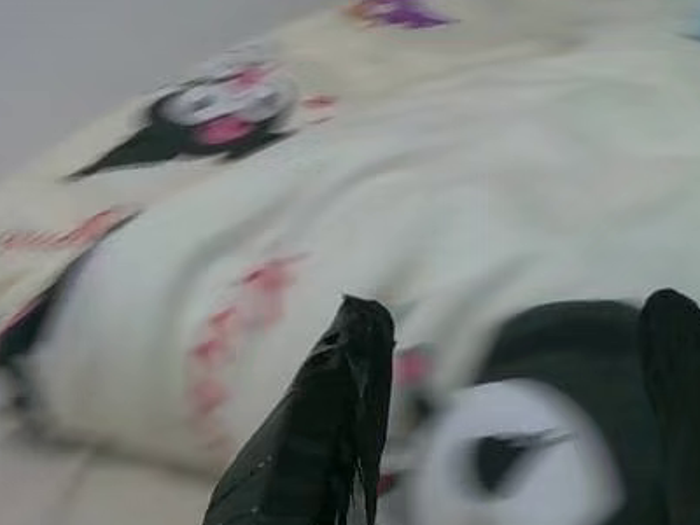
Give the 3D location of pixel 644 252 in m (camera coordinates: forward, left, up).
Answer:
(0.192, -0.083, 0.003)

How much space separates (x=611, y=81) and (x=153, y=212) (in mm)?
239

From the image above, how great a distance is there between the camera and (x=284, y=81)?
757mm

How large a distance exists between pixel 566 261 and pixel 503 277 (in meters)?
0.020

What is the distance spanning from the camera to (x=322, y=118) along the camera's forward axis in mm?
687

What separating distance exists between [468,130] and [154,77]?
0.639 m

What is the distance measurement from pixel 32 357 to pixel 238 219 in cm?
14.5

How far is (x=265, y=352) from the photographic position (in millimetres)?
306

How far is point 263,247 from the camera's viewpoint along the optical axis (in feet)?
1.074

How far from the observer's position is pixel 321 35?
0.809 meters

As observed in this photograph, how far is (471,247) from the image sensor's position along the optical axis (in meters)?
0.230

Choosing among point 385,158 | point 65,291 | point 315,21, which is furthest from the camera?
point 315,21

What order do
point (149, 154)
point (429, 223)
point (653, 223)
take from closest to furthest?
1. point (653, 223)
2. point (429, 223)
3. point (149, 154)

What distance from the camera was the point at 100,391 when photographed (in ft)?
1.276

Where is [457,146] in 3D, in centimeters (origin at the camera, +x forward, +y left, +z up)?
(29.6, -4.5, 4.9)

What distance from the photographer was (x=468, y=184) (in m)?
0.262

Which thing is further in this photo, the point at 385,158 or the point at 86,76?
the point at 86,76

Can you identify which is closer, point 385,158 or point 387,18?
point 385,158

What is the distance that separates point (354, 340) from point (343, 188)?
23.1 cm

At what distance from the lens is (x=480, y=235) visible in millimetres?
233

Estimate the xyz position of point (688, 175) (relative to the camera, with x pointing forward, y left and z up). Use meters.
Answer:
(0.216, -0.108, 0.028)

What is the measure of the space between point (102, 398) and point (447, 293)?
240mm

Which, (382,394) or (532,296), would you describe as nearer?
(382,394)
